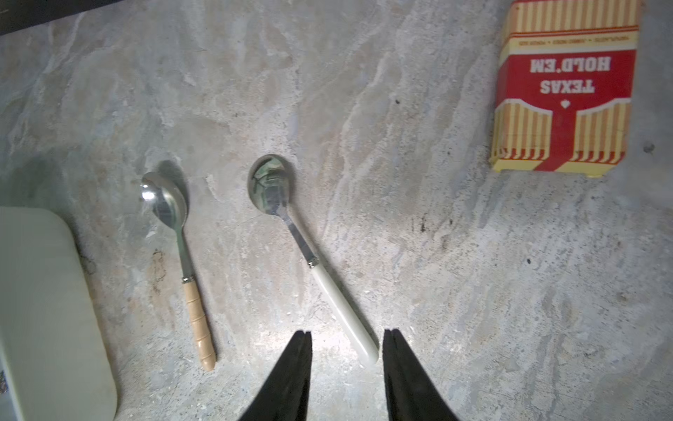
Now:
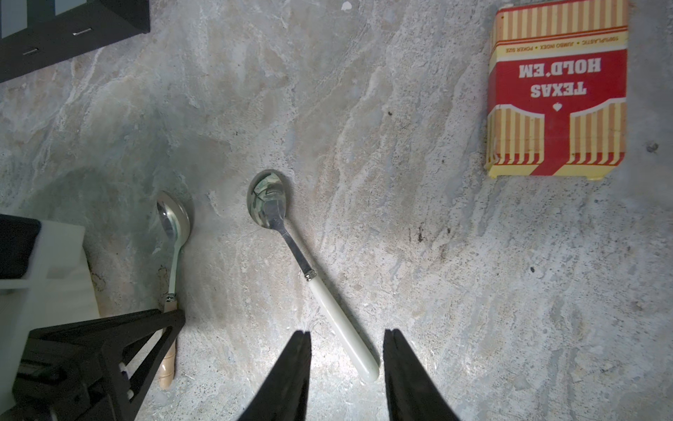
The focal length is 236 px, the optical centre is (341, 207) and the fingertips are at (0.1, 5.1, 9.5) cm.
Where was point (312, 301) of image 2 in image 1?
[313, 287]
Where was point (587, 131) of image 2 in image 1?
[592, 129]
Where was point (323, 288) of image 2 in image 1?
[325, 275]
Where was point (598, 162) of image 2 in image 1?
[599, 160]
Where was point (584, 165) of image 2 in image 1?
[586, 163]
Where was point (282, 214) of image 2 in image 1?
[284, 201]
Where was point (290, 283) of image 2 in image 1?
[291, 270]
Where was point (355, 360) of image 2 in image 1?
[355, 344]
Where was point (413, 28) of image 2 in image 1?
[425, 13]
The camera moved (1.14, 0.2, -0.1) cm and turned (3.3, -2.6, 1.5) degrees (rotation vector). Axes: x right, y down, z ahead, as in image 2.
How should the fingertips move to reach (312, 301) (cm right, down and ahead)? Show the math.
Same point in image 1: (313, 287)
Lens distortion: small
Without the rotation = (313, 287) rotated by (-3.3, 2.6, -1.5) degrees = (326, 303)
Shift in x = 326 - 312 = 14 px
Pixels from centre = 326 - 341 = -15 px
Depth = (focal length * move right - pixels from centre * move ahead) / shift = (236 * 1.14 - (-15) * (-0.1)) / 14 = (269.04 - 1.5) / 14 = 267.54 / 14 = 19.1 cm
Right of the camera ~ -2.3 cm
Down from the camera ~ 7.0 cm
Offset = (right, down, depth) - fingertips = (-2.3, 7.0, 19.1) - (0.1, 5.1, 9.5) = (-2.4, 1.9, 9.6) cm
Between the fingers? no
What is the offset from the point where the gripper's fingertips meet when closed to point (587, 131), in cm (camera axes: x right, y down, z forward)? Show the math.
Same point in image 1: (592, 129)
Lens distortion: small
Without the rotation = (592, 129) rotated by (-3.3, 2.6, -1.5) degrees = (609, 133)
Shift in x = 609 - 587 = 22 px
Pixels from centre = 609 - 341 = 268 px
Depth = (focal length * move right - pixels from centre * move ahead) / shift = (236 * 1.14 - 268 * (-0.1)) / 22 = (269.04 - (-26.8)) / 22 = 295.84 / 22 = 13.4 cm
Right of the camera ~ 14.0 cm
Down from the camera ~ -4.1 cm
Offset = (right, down, depth) - fingertips = (14.0, -4.1, 13.4) - (0.1, 5.1, 9.5) = (13.9, -9.2, 3.9) cm
Between the fingers? no
